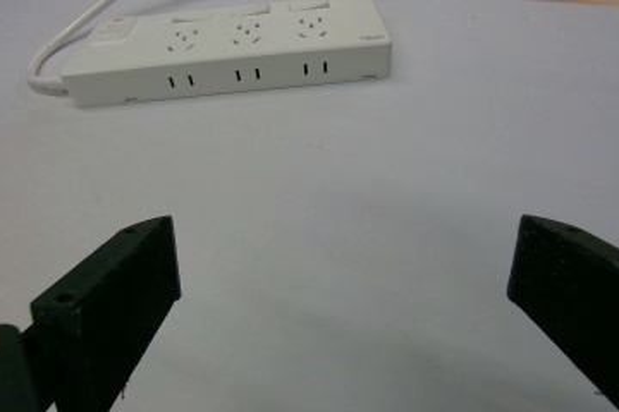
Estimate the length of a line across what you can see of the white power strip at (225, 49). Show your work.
Actual size ≈ 21.0 cm
Edges: (65, 65), (386, 34)
Size in the image = √((386 − 65)² + (65 − 34)²) = 322 px
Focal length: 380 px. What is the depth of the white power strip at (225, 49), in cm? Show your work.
Depth = focal length × actual size / size in the image = 380 × 21.0 / 322 = 24.8 cm
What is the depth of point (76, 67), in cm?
24.0
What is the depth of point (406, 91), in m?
0.23
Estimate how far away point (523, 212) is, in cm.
16.4
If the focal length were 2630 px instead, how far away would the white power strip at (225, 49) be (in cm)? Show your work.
Depth = focal length × actual size / size in the image = 2630 × 21.0 / 322 = 171.5 cm
